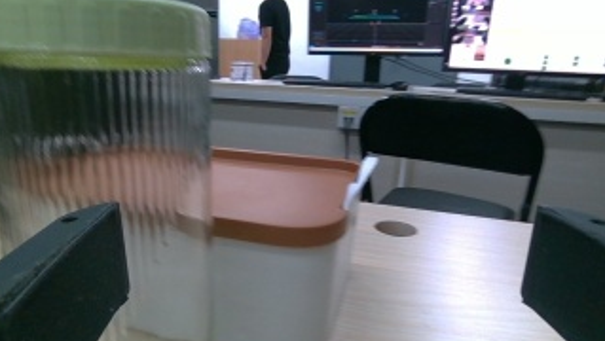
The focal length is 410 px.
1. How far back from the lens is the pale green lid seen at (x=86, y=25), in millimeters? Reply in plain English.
From the lens, the pale green lid seen at (x=86, y=25) is about 114 millimetres away.
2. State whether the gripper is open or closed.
The gripper is open.
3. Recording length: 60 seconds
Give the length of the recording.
60 seconds
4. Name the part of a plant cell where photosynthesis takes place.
The chloroplast
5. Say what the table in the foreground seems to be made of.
Light wood or wood laminate
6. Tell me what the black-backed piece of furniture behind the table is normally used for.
Sitting on
